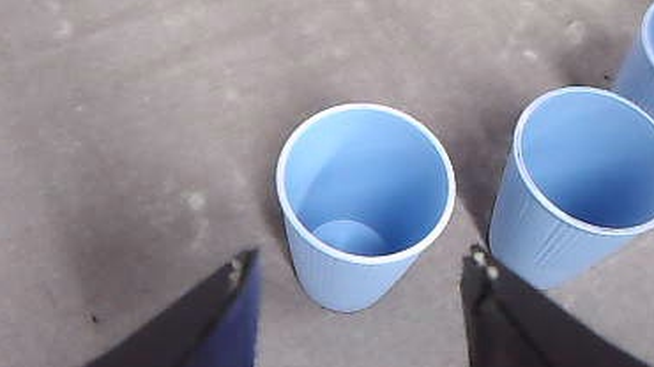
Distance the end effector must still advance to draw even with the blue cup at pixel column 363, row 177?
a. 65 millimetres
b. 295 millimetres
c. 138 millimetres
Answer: b
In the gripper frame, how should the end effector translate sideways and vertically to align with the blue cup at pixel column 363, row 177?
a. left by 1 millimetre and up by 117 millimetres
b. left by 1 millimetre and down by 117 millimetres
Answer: b
